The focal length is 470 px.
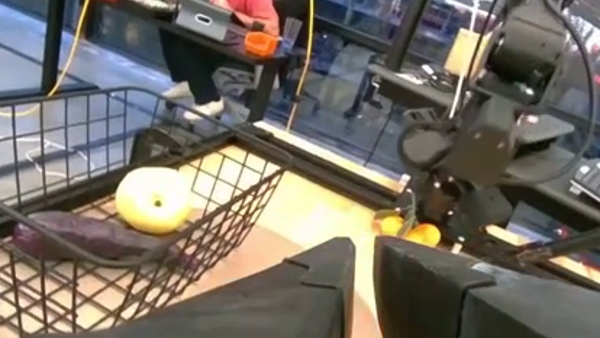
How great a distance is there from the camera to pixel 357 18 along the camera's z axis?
3.369m

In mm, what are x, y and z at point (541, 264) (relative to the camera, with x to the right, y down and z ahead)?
(397, 157, 748)

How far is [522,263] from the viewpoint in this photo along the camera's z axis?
72.9 centimetres

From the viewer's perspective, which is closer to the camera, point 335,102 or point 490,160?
point 490,160

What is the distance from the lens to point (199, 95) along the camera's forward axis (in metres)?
3.094

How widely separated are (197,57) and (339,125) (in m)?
1.203

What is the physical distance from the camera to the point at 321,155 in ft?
3.089

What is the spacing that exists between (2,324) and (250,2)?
8.604ft

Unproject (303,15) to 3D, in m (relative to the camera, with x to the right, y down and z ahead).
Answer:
(0.028, -1.017, 3.140)

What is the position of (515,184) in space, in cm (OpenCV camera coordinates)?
(49.8, 3.7, 106.1)

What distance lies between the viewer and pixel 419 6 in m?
1.277

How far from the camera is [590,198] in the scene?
1.002 metres

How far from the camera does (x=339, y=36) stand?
3418 mm

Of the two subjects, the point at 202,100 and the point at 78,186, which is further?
the point at 202,100

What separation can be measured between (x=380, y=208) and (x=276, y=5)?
241.5 cm

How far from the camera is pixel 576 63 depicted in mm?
1146

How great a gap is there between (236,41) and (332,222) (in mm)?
1849

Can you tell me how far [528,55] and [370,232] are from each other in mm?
364

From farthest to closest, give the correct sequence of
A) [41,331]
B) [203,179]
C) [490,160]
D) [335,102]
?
[335,102] → [203,179] → [490,160] → [41,331]

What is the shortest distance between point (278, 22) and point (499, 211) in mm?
2619

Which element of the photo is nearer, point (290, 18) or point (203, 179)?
point (203, 179)

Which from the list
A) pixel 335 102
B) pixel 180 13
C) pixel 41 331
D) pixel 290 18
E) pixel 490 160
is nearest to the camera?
pixel 41 331

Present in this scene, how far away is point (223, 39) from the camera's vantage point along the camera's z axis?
234.4 centimetres
